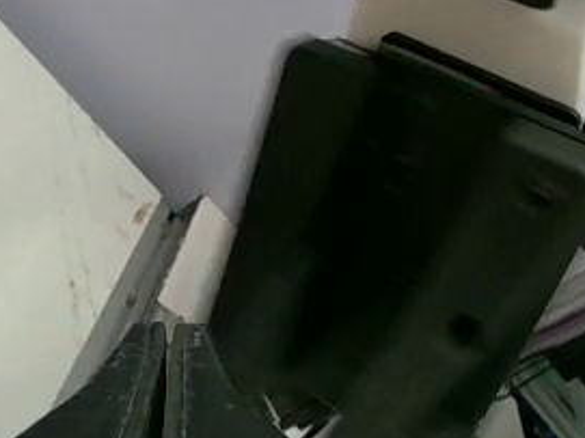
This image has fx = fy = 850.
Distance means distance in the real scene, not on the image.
<question>Determine the distance from the spot at (562, 104) to the spot at (203, 70).</question>
<answer>60.8 cm.</answer>
<question>distance the spot at (178, 361) and the spot at (545, 85)</question>
<answer>11.0 cm.</answer>
<question>Can you measure the spot at (396, 212) to the spot at (413, 63)?</question>
<answer>3.3 cm.</answer>
<question>Guess how far the spot at (203, 70) is from the lens.</question>
<answer>77.0 cm.</answer>
<question>Looking at this photo, what's the depth of the spot at (178, 361)?</question>
<answer>11.9 cm.</answer>
<question>Of the two, the spot at (16, 432) and the spot at (396, 212), which is closest to the camera?</question>
<answer>The spot at (396, 212).</answer>
<question>Please tell me the depth of the spot at (413, 63) as seen from the camera.</question>
<answer>19.2 cm.</answer>
